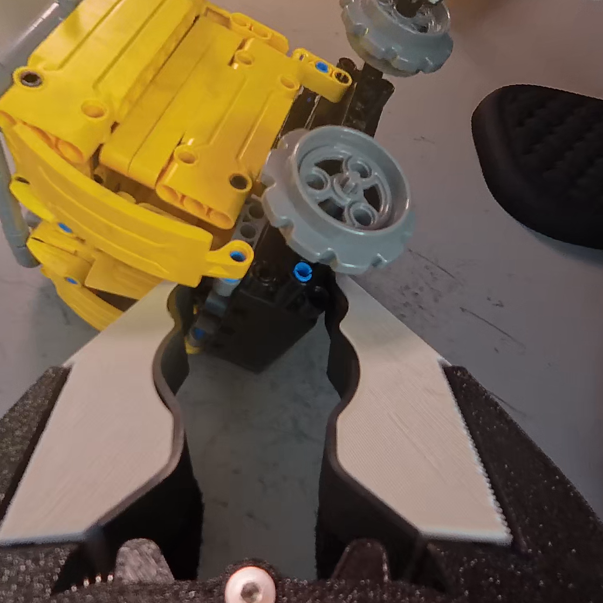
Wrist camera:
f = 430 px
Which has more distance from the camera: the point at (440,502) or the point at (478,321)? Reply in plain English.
Looks like the point at (478,321).
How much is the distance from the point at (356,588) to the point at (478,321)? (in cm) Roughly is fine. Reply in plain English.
They're about 20 cm apart.
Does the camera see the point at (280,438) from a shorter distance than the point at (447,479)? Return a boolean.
false
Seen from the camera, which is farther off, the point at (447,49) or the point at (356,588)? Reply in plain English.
The point at (447,49) is the farther one.
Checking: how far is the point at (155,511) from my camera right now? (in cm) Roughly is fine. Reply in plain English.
7 cm or so.
